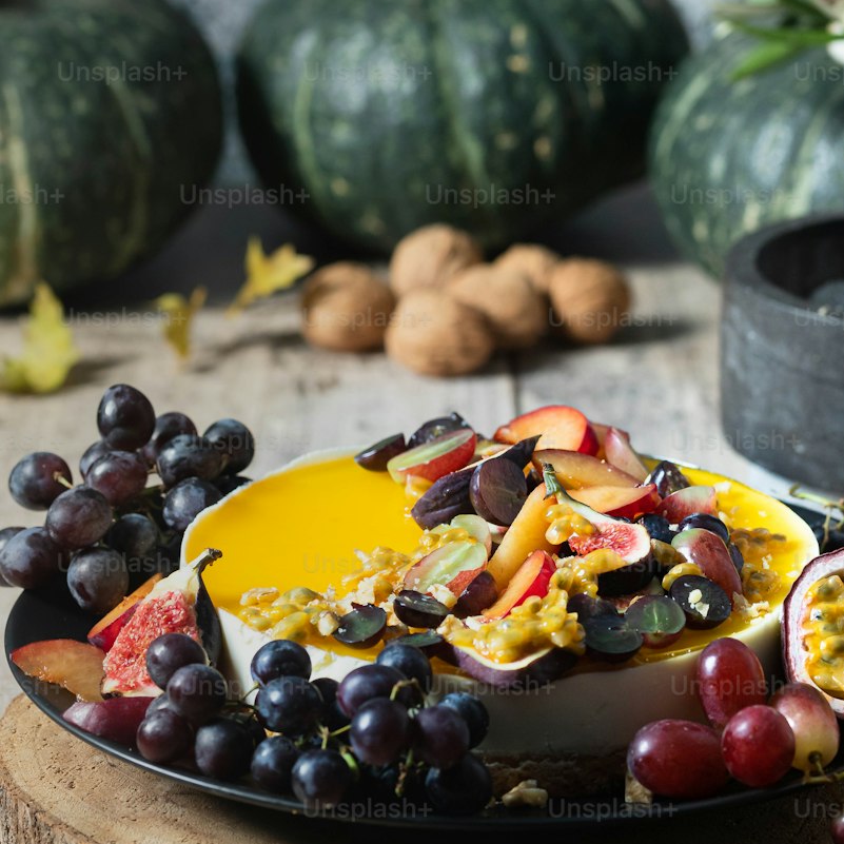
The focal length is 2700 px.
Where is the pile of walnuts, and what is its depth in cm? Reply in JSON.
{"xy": [460, 301], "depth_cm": 113.5}
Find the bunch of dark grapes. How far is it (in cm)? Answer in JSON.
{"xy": [320, 729], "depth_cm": 68.2}
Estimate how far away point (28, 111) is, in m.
1.148
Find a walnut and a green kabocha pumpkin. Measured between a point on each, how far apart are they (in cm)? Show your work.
Walnut: pixel (438, 334), depth ≈ 110.3 cm
Green kabocha pumpkin: pixel (454, 81), depth ≈ 121.0 cm
Offset across the image ≈ 11.5 cm
Depth offset = 121.0 - 110.3 = 10.7 cm
Distance = √(offset across the image² + depth offset²) = √(11.5² + 10.7²) = 15.7 cm
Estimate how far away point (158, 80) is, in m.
1.192
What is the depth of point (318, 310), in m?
1.150
